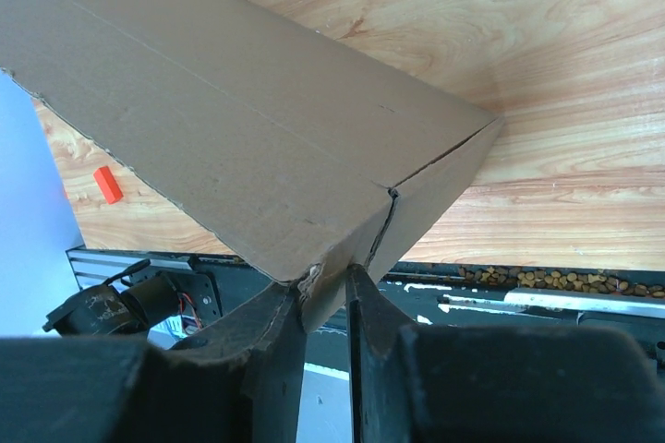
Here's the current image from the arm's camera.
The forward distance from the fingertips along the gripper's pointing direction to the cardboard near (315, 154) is 3.3 cm.
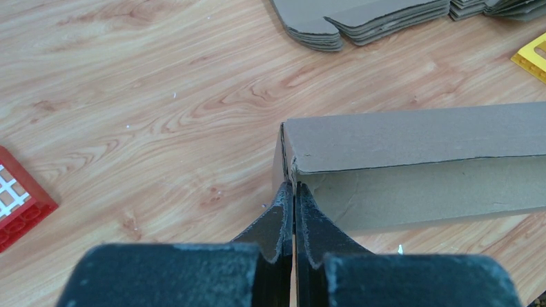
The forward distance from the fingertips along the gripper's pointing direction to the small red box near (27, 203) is 5.6 cm.
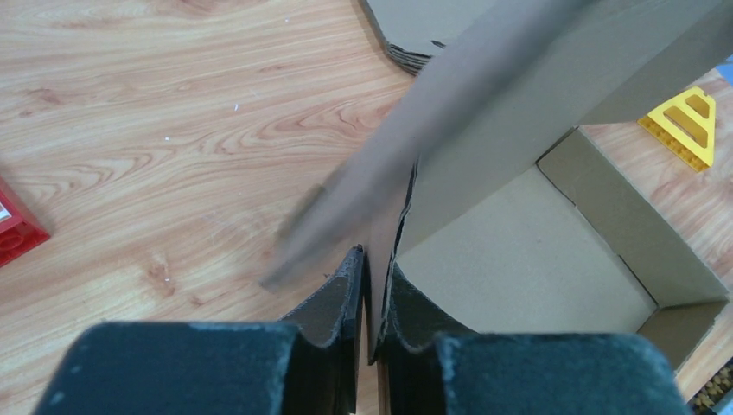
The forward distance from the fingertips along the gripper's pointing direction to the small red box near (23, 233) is 5.9 cm.
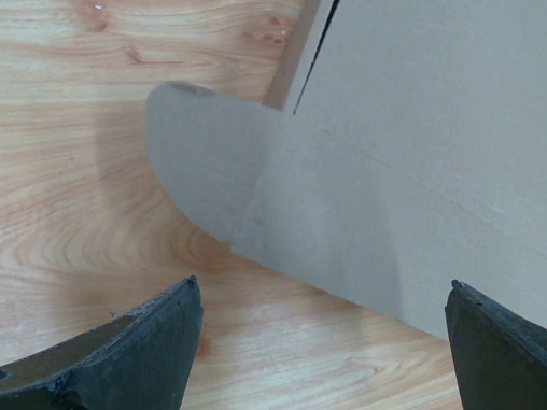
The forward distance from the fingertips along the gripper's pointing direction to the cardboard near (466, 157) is 8.7 cm.
